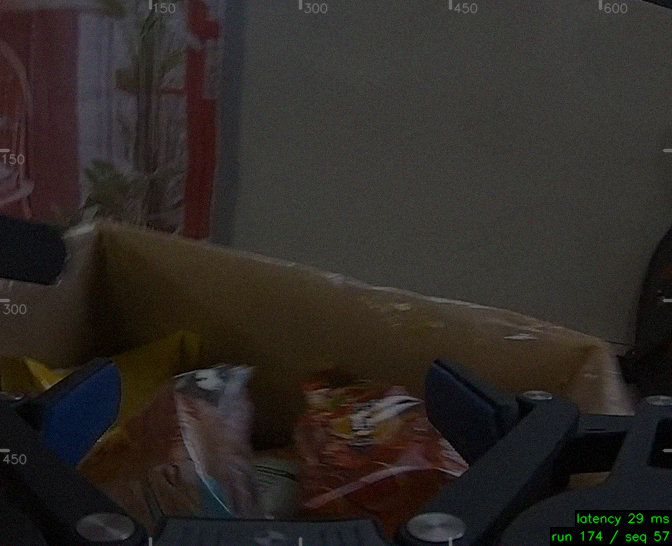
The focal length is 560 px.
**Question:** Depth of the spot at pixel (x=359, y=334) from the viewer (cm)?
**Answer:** 25 centimetres.

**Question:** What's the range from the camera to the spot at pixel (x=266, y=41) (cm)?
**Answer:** 134 centimetres.

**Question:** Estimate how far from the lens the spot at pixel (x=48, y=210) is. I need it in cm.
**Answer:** 99 centimetres.

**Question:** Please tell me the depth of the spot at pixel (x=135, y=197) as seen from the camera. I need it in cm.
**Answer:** 115 centimetres.

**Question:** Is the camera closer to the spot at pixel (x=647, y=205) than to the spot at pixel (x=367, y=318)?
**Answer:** Nope.

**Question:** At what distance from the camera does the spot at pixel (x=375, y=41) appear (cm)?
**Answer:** 129 centimetres.

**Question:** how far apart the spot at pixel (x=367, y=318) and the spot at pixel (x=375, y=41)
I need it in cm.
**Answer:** 120 centimetres.

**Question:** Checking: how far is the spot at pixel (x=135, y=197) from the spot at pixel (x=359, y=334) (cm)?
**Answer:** 102 centimetres.

